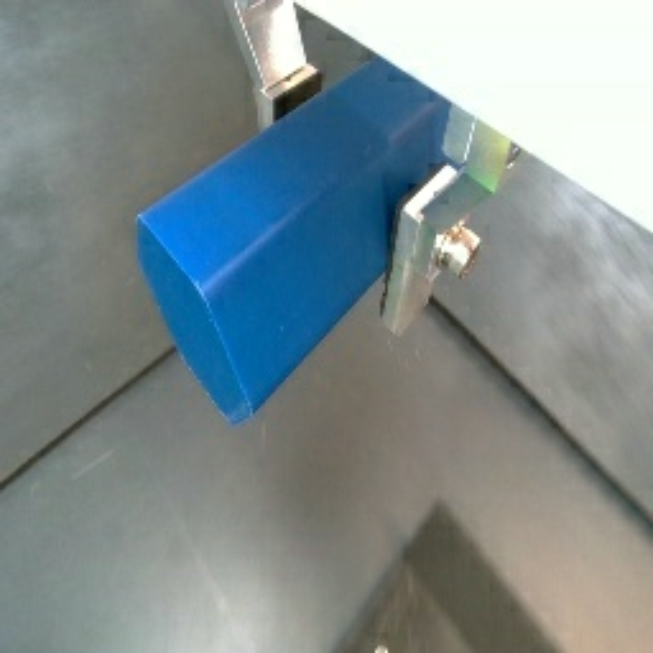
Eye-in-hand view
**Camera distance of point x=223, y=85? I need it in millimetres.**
328 millimetres

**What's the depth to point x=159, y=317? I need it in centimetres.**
31.9 centimetres

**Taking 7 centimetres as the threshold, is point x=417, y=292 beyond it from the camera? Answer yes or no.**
yes

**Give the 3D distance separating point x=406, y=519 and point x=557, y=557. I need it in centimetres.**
10.5 centimetres

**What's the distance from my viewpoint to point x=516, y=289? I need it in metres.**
0.326 metres

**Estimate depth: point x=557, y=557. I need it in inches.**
10.8 inches

